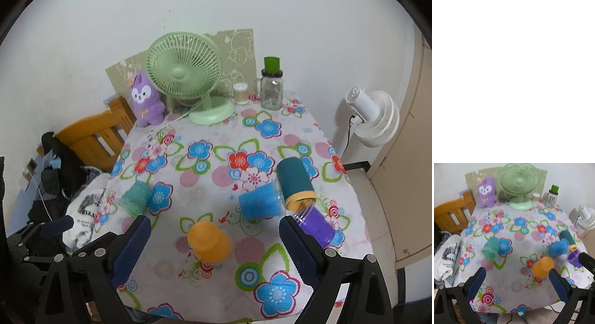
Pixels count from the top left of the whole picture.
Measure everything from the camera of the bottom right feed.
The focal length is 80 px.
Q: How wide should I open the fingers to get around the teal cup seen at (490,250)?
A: 6 cm
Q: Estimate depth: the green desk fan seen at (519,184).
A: 31 cm
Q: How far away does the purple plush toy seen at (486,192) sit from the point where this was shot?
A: 42 cm
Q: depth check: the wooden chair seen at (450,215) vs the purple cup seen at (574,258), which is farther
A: The wooden chair
